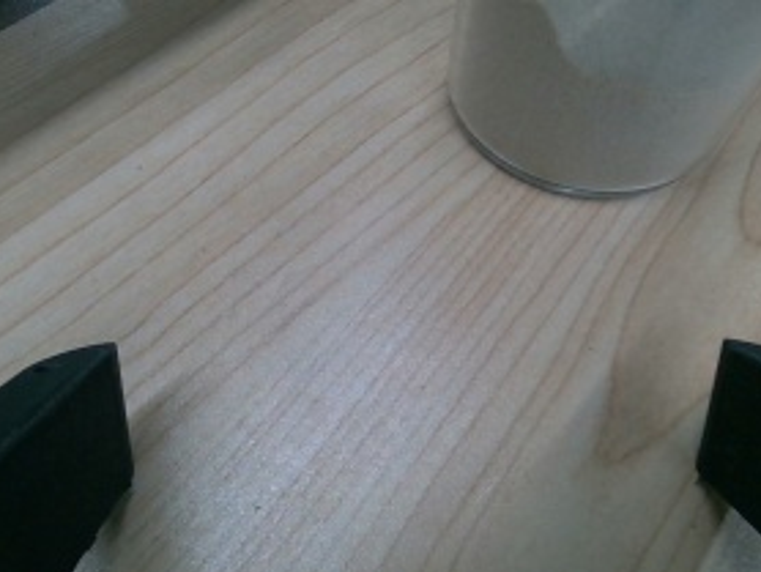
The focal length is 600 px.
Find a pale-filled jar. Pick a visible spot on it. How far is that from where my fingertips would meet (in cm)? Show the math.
Where the fingertips would meet: pixel (405, 364), depth ≈ 11.2 cm
Pale-filled jar: pixel (606, 94), depth ≈ 9.5 cm
Ahead = object depth − fingertip depth = 9.5 − 11.2 = -1.7 cm
Right of the fingertips ≈ 3.1 cm
Down from the fingertips ≈ -4.5 cm
Total distance = √(ahead² + right² + down²) = √((-1.7)² + 3.1² + (-4.5)²) = 5.7 cm
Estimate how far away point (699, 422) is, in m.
0.10
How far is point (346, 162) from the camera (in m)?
0.12
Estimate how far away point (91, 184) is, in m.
0.12
